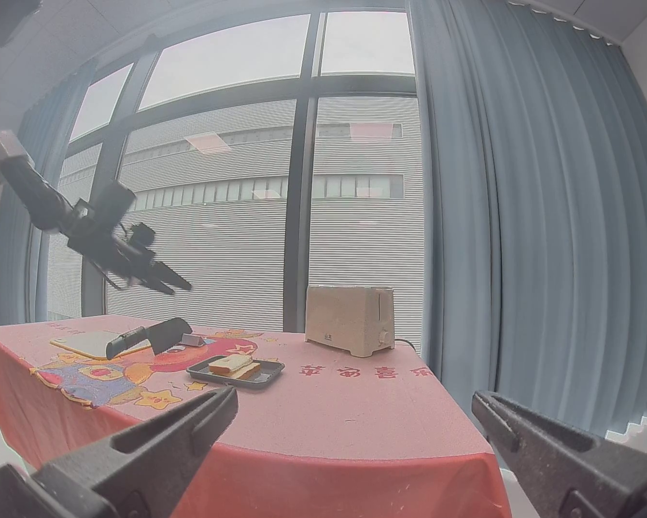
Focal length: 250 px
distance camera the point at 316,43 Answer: The depth is 1211 mm.
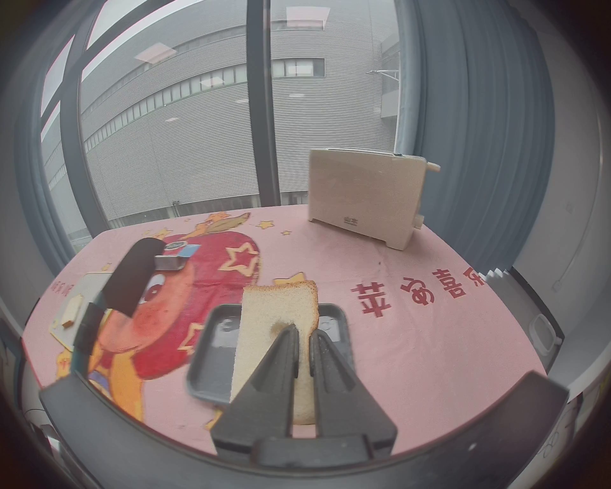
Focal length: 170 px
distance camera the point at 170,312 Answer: The depth is 185 mm.
